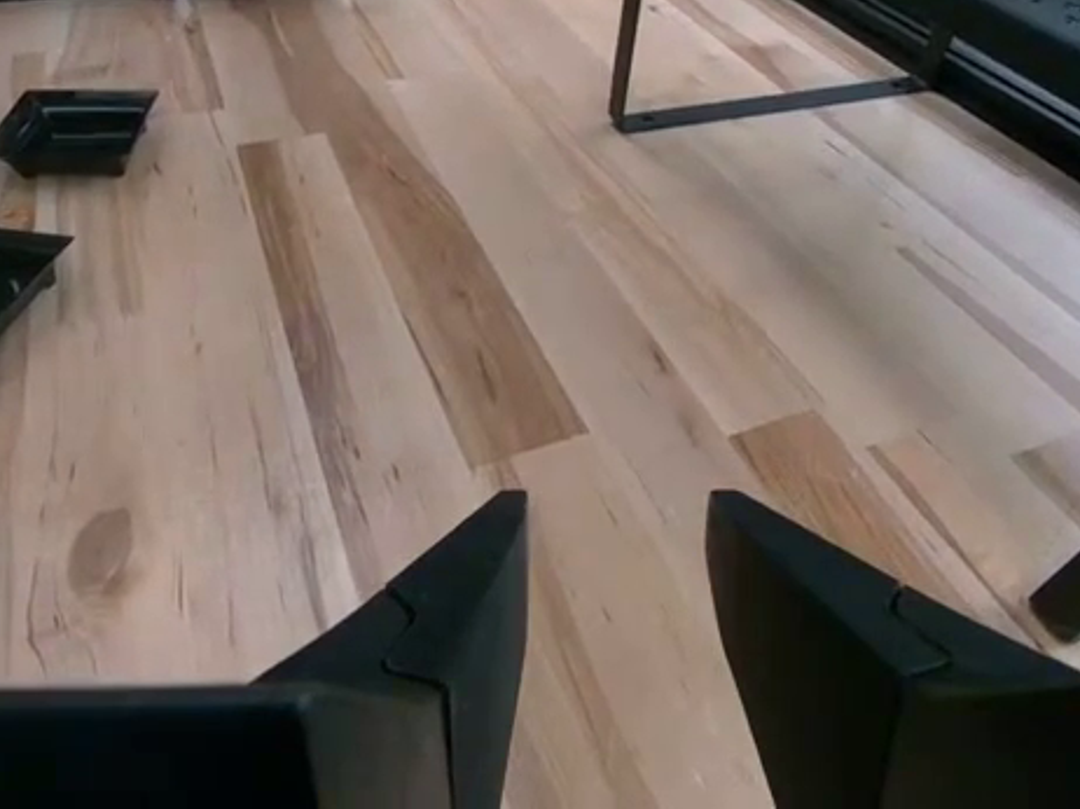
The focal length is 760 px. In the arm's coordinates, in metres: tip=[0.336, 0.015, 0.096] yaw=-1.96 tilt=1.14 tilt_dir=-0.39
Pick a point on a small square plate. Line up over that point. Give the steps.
Small square plate: pixel (66, 132)
Spot straight below the gripper: (607, 780)
Offset right in the picture ≈ -0.251 m
Offset up in the picture ≈ 0.281 m
Picture right, in the arm's axes = (cos(yaw), sin(yaw)) = (cos(-1.96), sin(-1.96)) = (-0.379, -0.925)
Picture up, in the arm's axes = (-sin(yaw), cos(yaw)) = (0.925, -0.379)
Move = offset right × picture right + offset up × picture up = -0.251 × (-0.379, -0.925) + 0.281 × (0.925, -0.379) = (0.355, 0.126) m
Target = tip + move = (0.336, 0.015) + (0.355, 0.126) = (0.691, 0.141) m
Length of the move = √(0.355² + 0.126²) = 0.377 m
Lined up before the move (within 0.02 m)? 0.377 ≥ 0.02, so no
